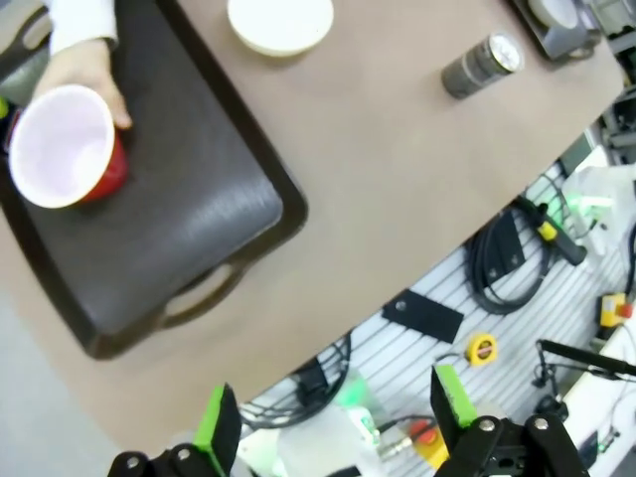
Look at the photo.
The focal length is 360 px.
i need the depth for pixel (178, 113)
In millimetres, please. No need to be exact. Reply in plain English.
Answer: 346 mm.
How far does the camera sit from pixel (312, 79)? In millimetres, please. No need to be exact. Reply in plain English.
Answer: Approximately 385 mm.
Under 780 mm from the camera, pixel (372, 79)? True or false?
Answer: True
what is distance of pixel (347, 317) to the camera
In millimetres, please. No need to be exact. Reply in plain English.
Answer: Pixel (347, 317) sits about 404 mm away.
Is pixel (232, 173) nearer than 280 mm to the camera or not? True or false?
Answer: False
